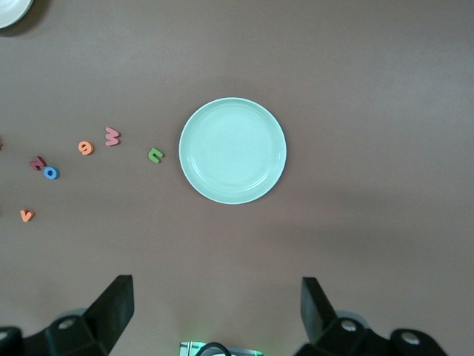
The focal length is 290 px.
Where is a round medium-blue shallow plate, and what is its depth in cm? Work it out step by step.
Position in the image: (232, 144)
Edge pixels: (179, 150), (286, 150)
Span in pixels = 286 - 179 = 107 px
Physical span: about 19.8 cm
Distance = focal length * physical span / span in pixels = 290 * 19.8 / 107 = 53.7 cm
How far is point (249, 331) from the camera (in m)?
0.65
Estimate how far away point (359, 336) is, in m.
0.10
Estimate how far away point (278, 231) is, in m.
0.59
